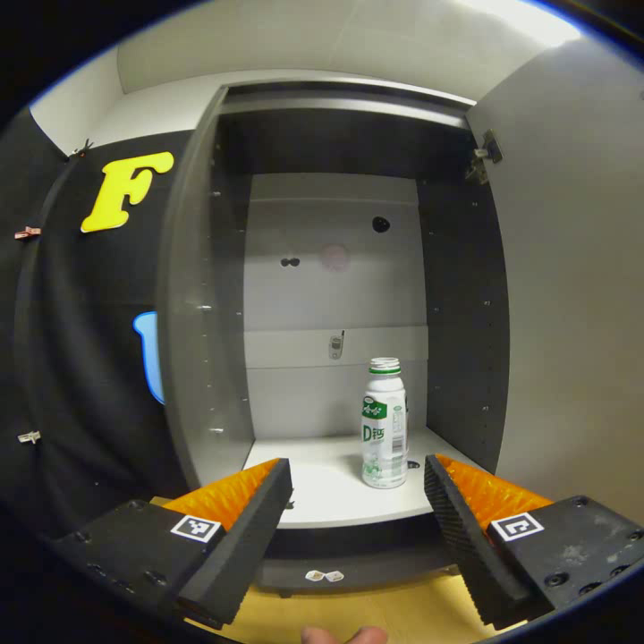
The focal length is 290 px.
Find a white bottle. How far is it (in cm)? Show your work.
Location: (383, 401)
Opposite edges: (361, 423), (406, 423)
Size in the image = 406 - 361 = 45 px
Real size ≈ 5.6 cm
Distance = focal length · real size / size in the image = 290 · 5.6 / 45 = 36.1 cm
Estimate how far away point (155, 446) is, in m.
0.585
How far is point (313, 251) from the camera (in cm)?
54.1
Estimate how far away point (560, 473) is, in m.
0.197
